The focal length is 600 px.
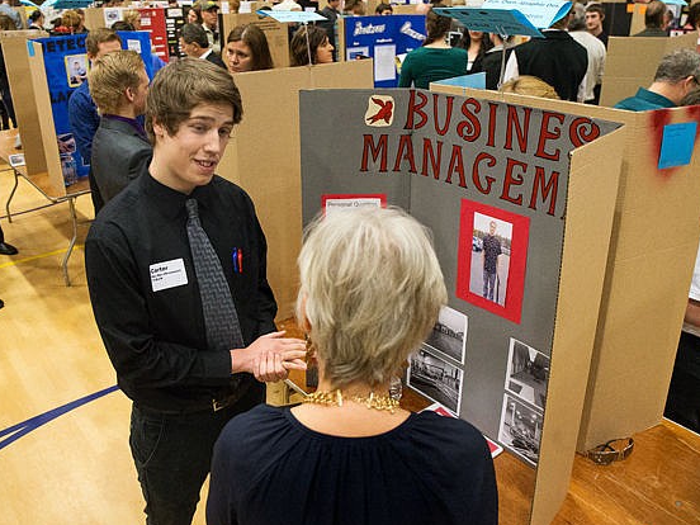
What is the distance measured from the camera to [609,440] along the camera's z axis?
1.47 m

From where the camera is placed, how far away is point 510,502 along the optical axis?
1.33 meters

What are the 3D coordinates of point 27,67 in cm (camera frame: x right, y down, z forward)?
(-251, -151, 464)

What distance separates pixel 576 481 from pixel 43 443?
7.95 feet

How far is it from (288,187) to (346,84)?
1.50 ft

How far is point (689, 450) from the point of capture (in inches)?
58.3

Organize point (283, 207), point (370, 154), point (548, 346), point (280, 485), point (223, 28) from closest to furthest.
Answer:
point (280, 485), point (548, 346), point (370, 154), point (283, 207), point (223, 28)

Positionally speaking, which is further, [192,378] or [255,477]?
[192,378]

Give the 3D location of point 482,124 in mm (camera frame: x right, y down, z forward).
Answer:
(287, -298, 1309)

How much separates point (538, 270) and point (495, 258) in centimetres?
12

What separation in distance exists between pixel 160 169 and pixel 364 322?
0.77 m

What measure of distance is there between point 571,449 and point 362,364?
667mm

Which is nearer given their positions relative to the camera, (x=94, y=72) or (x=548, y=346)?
(x=548, y=346)

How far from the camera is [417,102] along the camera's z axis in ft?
4.90

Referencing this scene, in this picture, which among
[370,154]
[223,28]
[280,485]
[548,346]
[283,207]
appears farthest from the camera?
[223,28]

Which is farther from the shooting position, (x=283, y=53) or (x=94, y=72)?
(x=283, y=53)

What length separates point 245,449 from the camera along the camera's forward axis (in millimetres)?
822

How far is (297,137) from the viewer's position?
75.7 inches

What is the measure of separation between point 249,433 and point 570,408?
0.68 metres

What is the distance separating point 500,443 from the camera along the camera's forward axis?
1467 mm

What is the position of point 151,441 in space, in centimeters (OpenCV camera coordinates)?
(-51, 46, 156)

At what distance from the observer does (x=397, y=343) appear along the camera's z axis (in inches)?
33.0

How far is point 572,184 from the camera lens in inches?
36.3
